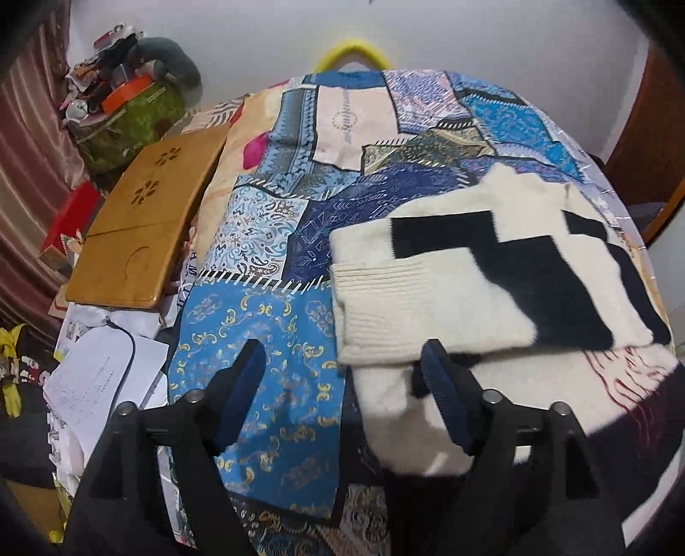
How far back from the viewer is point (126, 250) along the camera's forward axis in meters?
0.36

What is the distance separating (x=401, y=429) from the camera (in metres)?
0.13

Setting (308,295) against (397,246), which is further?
(308,295)

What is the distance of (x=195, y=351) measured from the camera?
8.78 inches

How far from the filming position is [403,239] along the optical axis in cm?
21.0

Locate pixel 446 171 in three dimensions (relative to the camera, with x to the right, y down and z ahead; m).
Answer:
(0.125, -0.126, 0.283)

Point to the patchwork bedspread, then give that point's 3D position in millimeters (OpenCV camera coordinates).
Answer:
(266, 240), at (-86, -40, 285)

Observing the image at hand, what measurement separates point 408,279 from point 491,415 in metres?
0.13

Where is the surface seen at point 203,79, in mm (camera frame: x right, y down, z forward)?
(-779, -1099, 1008)

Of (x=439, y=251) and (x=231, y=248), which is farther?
(x=231, y=248)

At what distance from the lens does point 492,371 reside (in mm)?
146

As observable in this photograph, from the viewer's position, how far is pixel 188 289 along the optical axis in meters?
0.34

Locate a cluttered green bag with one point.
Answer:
(129, 111)

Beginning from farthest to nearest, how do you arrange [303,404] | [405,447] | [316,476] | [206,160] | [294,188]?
[206,160], [294,188], [303,404], [316,476], [405,447]

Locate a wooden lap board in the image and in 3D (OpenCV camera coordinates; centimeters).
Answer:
(146,223), at (-37.5, -10.1, 39.3)

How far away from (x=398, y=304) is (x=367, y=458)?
0.353ft

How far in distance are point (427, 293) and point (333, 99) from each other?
511 mm

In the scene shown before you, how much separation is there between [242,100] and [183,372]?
0.84 m

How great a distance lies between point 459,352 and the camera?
0.454ft

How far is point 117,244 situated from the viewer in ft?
1.22
